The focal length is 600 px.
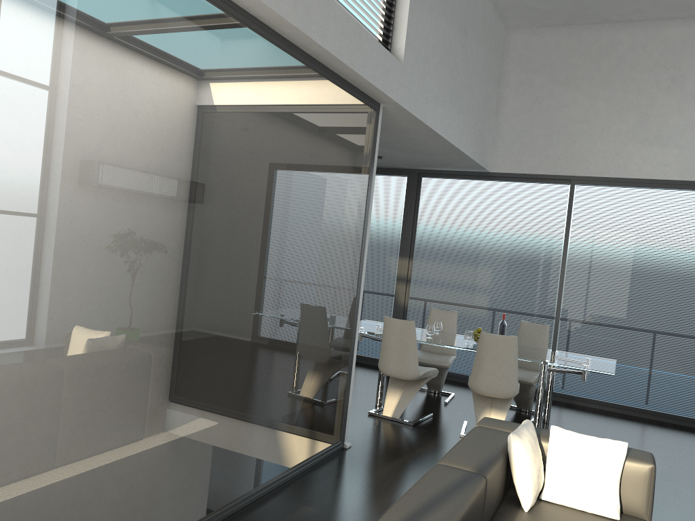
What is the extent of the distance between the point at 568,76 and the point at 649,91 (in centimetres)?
92

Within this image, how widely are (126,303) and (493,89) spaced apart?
5957mm

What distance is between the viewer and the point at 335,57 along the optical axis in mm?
3628

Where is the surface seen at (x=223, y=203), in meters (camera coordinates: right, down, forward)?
(-0.63, -0.29, 3.04)

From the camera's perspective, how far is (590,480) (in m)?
2.99

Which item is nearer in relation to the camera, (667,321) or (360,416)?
(360,416)

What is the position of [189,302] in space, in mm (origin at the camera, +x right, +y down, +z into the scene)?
(-756, 200, 2882)

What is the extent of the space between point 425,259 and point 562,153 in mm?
2139

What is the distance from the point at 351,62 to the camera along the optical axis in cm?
382

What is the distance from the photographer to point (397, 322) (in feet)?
18.2

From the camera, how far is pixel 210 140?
290 centimetres

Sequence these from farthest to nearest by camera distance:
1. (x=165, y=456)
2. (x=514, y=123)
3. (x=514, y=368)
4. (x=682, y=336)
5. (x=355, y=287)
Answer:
1. (x=514, y=123)
2. (x=682, y=336)
3. (x=514, y=368)
4. (x=355, y=287)
5. (x=165, y=456)

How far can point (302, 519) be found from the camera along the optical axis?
3.43 metres

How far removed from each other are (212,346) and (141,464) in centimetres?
65

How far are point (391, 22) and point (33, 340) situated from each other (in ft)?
11.7

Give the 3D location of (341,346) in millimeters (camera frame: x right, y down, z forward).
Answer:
(-48, 646, 4493)

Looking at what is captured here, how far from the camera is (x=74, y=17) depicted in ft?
7.05

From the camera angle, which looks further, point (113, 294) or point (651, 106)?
point (651, 106)

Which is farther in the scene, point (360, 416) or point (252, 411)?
point (360, 416)

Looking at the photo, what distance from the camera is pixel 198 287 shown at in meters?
2.93

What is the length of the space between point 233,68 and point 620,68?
5626 millimetres

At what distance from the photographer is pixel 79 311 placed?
2307mm

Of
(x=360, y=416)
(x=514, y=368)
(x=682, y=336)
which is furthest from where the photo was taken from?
(x=682, y=336)
